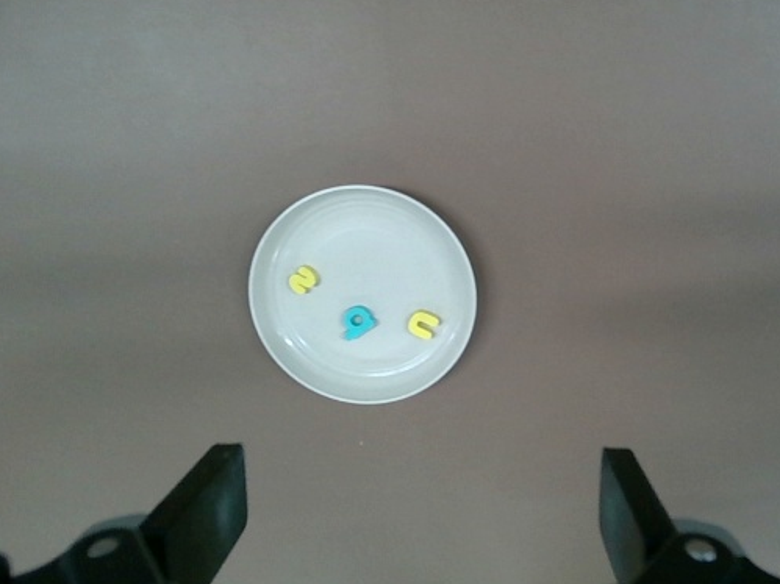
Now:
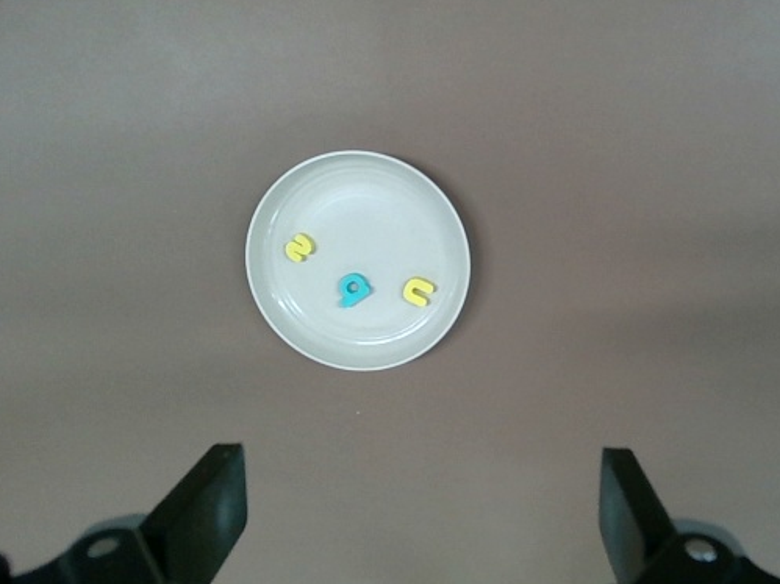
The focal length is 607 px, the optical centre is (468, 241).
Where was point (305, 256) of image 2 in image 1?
[309, 289]
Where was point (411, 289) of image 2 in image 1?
[416, 322]
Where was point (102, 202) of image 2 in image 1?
[102, 231]
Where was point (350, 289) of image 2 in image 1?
[355, 322]
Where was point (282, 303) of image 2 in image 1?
[285, 335]
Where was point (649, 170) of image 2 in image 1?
[658, 206]
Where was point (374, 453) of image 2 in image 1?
[377, 483]
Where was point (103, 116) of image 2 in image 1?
[103, 145]
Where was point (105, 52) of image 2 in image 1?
[105, 81]
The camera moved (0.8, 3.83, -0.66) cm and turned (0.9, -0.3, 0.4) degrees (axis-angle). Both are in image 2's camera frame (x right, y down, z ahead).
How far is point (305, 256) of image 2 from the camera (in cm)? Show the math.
Match in image 1: (309, 289)
Lens distortion: small
Corrected for the turn = (309, 289) rotated by (-0.9, 0.3, -0.4) degrees = (313, 300)
Shift in y = 300 − 256 = 44 px
Pixels from centre = 300 − 241 = 59 px
Depth = (focal length × move down − pixels from centre × move ahead) ÷ shift = (607 × 3.83 − 59 × (-0.66)) ÷ 44 = (2324.81 − (-38.94)) ÷ 44 = 2363.75 ÷ 44 = 53.7 cm
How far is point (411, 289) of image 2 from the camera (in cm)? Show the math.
Match in image 1: (416, 322)
Lens distortion: small
Corrected for the turn = (416, 322) rotated by (-0.9, 0.3, -0.4) degrees = (420, 332)
Shift in y = 332 − 289 = 43 px
Pixels from centre = 332 − 241 = 91 px
Depth = (focal length × move down − pixels from centre × move ahead) ÷ shift = (607 × 3.83 − 91 × (-0.66)) ÷ 43 = (2324.81 − (-60.06)) ÷ 43 = 2384.87 ÷ 43 = 55.5 cm
